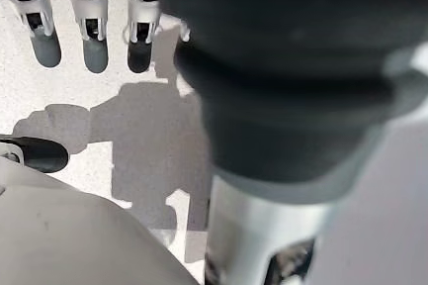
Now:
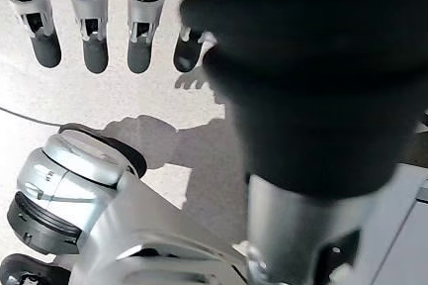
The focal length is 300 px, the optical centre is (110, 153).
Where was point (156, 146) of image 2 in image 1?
[71, 131]
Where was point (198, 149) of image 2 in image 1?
[111, 122]
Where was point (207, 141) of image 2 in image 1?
[116, 112]
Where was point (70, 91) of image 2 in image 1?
out of view
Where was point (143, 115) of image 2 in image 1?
[48, 105]
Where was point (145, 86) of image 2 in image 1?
[41, 76]
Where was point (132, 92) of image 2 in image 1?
[29, 86]
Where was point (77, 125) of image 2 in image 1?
out of view
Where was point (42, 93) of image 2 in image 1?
out of view
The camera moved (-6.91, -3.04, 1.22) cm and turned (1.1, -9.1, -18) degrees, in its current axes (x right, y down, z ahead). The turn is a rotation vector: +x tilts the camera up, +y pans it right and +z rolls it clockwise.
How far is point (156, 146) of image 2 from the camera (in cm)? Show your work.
Match in image 1: (71, 131)
Lens distortion: small
Corrected for the turn = (71, 131) rotated by (-1.1, 9.1, 18) degrees = (126, 133)
Parallax in x = 126 - 156 = -30 px
Pixels from centre = 126 - 110 = 16 px
Depth = (focal length * move right - pixels from centre * move ahead) / parallax = (300 * (-6.91) - 16 * 1.22) / (-30) = (-2073 - 19.52) / (-30) = -2092.52 / (-30) = 69.8 cm
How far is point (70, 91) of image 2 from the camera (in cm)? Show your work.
Match in image 1: out of view, so can't triangulate
Estimated depth: about 64.7 cm
